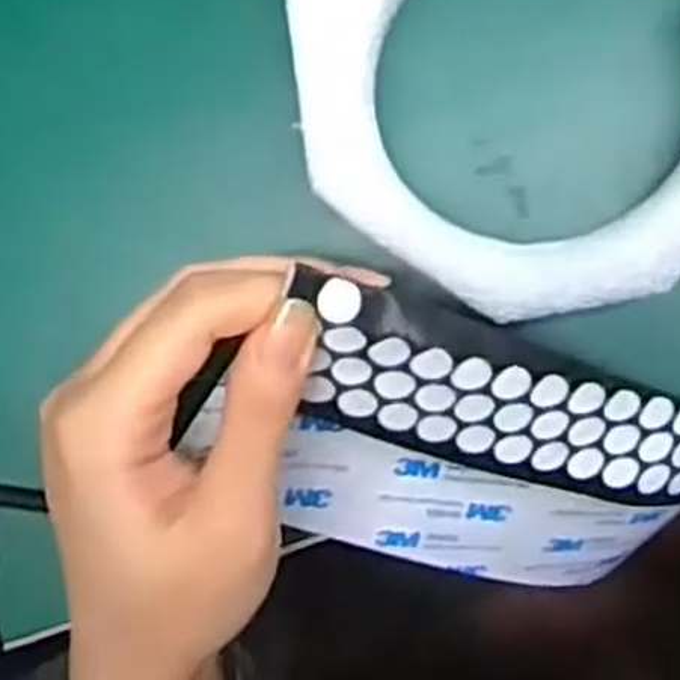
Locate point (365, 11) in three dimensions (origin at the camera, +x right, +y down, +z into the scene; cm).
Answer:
(0.6, -7.9, 27.5)

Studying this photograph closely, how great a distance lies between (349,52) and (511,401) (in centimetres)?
9.4

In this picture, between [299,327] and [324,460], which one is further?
[324,460]

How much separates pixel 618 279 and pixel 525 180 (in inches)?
2.01

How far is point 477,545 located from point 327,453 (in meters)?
0.06

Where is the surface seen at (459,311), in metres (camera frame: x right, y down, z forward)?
(0.029, -0.007, 0.272)

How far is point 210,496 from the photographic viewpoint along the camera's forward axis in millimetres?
254

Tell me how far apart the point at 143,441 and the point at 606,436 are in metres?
0.12

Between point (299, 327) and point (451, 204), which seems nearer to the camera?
point (299, 327)

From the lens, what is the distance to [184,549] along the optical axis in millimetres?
251

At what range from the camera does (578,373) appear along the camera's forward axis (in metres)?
0.28

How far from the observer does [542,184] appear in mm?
307

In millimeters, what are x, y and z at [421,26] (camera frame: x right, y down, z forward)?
(22, -83, 303)

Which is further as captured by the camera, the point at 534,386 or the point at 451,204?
the point at 451,204

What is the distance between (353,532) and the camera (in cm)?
31.7

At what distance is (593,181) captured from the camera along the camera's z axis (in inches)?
12.05

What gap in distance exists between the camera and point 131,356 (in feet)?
0.82

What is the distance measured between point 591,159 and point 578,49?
29 mm

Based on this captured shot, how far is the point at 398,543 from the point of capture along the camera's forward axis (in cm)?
32.2

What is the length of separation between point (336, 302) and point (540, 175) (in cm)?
8.3

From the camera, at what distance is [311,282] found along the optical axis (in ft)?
0.83
